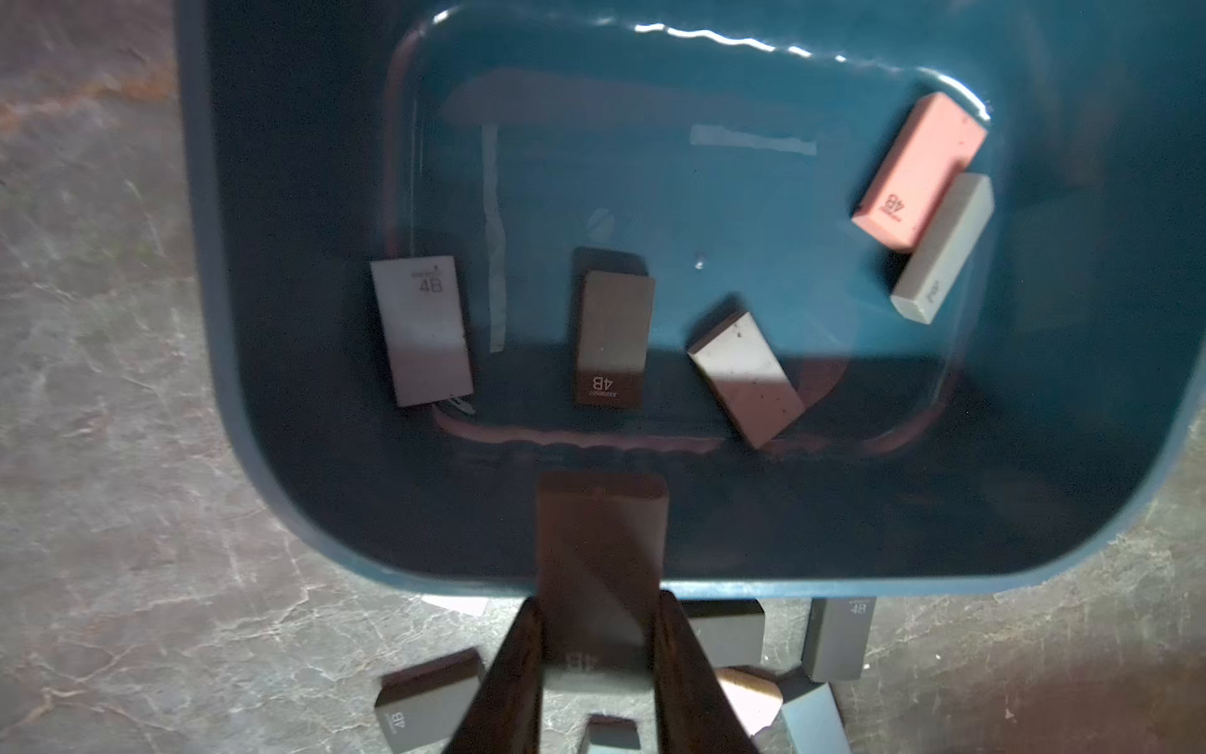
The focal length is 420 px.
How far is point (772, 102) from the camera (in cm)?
14.6
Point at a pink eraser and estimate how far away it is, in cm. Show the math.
Location: (939, 139)
Endpoints: (888, 153), (946, 188)
Apparent size = sqrt((946 - 888)**2 + (188 - 153)**2) = 68 px
Real size ~ 2.4 cm
Depth = focal length * real size / apparent size = 420 * 2.4 / 68 = 14.8 cm
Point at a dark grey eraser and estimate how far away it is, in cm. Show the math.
Location: (839, 619)
Endpoints: (807, 632), (866, 643)
Apparent size = sqrt((866 - 807)**2 + (643 - 632)**2) = 60 px
Real size ~ 2.8 cm
Depth = focal length * real size / apparent size = 420 * 2.8 / 60 = 19.6 cm
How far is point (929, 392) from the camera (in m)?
0.173
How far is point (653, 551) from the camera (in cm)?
8.2
